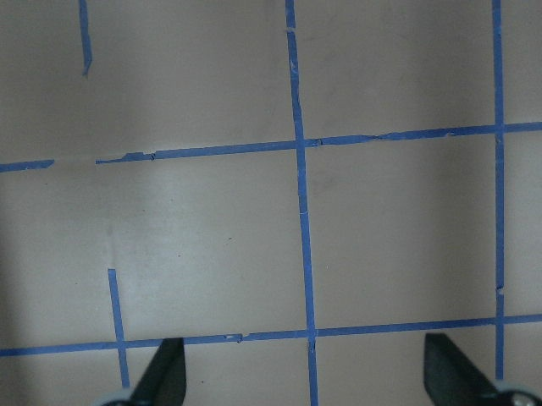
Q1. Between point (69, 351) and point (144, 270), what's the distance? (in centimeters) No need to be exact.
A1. 15

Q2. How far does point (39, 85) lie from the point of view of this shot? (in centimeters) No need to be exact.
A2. 47

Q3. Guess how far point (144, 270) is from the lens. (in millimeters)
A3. 497

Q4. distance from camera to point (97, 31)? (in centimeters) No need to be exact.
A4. 46

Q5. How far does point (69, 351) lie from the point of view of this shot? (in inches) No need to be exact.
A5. 20

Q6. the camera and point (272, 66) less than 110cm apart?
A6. yes

